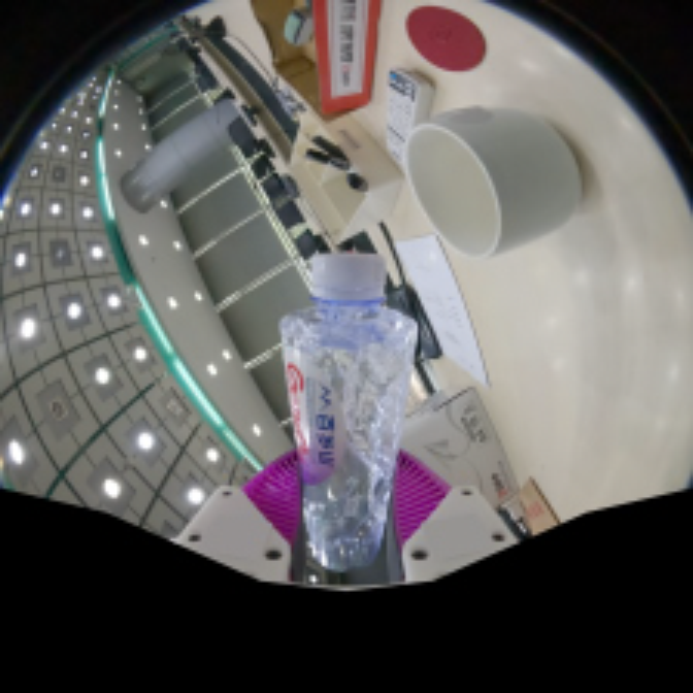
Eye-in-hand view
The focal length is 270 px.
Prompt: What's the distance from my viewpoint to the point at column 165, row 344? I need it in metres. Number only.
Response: 3.094

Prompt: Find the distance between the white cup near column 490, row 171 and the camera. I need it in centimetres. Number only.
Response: 8.4

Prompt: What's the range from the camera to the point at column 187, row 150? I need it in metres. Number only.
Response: 2.726

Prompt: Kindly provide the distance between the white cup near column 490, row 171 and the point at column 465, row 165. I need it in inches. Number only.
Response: 2.9

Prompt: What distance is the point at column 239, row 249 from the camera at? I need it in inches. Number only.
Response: 203.3

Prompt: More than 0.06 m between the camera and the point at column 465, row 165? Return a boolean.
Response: true

